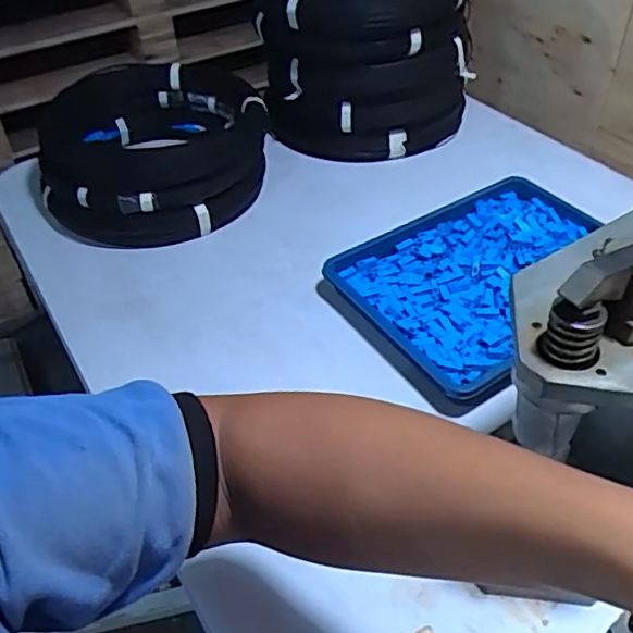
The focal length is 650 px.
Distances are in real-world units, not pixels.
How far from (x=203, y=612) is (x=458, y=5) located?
29.76 inches

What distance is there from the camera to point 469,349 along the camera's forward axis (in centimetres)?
66.0

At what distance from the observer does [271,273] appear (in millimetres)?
773

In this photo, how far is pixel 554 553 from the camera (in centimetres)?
24.0

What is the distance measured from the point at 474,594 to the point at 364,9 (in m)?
0.651

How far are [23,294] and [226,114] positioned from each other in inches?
39.01

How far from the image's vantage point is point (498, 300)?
0.709 metres

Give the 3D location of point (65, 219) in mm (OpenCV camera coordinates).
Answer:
(-314, -122, 812)

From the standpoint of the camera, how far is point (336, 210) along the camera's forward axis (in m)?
0.859

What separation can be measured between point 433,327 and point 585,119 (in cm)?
56.7

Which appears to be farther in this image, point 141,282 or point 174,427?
point 141,282

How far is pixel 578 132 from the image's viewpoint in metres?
1.049

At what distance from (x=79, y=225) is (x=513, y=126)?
0.680m

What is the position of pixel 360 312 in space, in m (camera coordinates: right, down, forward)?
(0.048, -0.004, 0.703)

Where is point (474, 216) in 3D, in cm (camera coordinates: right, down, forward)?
(19.3, -12.1, 79.1)

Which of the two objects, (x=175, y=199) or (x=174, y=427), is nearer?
(x=174, y=427)

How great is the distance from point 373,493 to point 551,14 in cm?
95.2

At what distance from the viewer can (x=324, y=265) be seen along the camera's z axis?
2.392ft

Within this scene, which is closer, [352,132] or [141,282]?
[141,282]

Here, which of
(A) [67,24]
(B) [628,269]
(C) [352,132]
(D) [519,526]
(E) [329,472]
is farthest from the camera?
(A) [67,24]

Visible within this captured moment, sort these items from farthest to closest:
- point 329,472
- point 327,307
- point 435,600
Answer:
point 327,307, point 435,600, point 329,472

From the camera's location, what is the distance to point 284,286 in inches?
30.05

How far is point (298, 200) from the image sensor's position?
2.932ft
